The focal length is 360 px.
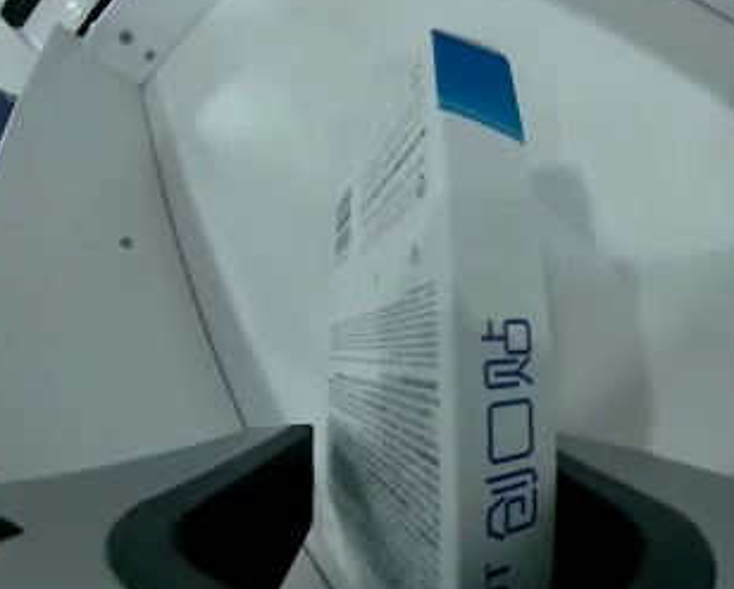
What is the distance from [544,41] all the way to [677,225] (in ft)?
0.31

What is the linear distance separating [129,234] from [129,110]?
17.2 centimetres

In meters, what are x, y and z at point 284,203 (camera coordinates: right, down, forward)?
(-0.041, -0.044, 0.173)

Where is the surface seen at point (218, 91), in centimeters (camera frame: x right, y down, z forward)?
(-11.2, -14.5, 23.0)

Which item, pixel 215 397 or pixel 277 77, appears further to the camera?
pixel 277 77

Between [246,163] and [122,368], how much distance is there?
0.12m

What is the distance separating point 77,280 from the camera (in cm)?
13.9

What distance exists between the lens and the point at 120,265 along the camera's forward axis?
16.7cm

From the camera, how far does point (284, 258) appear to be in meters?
0.17

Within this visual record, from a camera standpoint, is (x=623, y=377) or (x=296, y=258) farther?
(x=296, y=258)

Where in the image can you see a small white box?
(427, 385)

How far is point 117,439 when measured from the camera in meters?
0.11

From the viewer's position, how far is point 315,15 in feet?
0.64

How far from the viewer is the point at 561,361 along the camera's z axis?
10.2cm

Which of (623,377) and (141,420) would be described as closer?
(623,377)

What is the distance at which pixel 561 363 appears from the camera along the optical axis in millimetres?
102

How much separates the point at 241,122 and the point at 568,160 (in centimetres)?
18.9

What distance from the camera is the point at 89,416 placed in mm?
111
